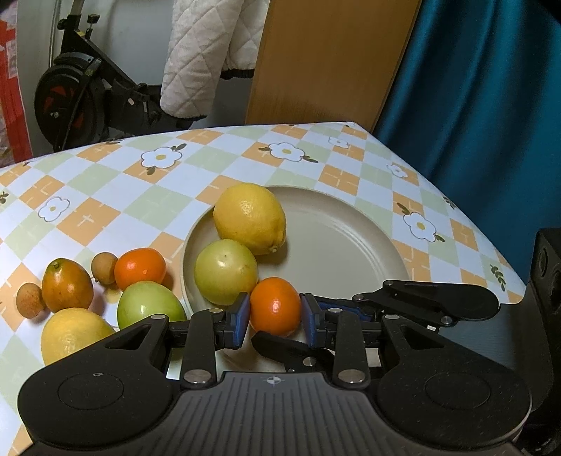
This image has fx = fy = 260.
### Tell me the distance between the camera and the spot at pixel x=373, y=264. Reply in plain English.
Relative to the camera, the spot at pixel x=373, y=264 sits at a depth of 0.240 meters.

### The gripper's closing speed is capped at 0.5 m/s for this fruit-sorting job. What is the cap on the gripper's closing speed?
The closing speed is capped at 0.5 m/s.

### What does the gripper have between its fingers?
The gripper has a small orange fruit between its fingers.

### I want to know how far the blue curtain located at x=473, y=104 is from the camera. Reply in plain English.
Along the camera's viewing axis, the blue curtain located at x=473, y=104 is 0.375 meters out.

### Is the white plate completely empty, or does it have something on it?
The plate has some fruit on it.

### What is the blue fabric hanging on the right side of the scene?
It looks like a curtain.

### Please report the distance between the lens and the plate located at x=333, y=245. Reply in plain English.
The plate located at x=333, y=245 is at a depth of 0.249 meters.

